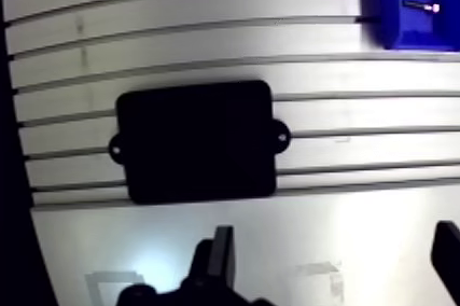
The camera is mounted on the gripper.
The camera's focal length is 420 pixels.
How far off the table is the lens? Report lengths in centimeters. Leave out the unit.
53.1
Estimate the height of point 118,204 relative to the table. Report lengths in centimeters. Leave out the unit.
0.0
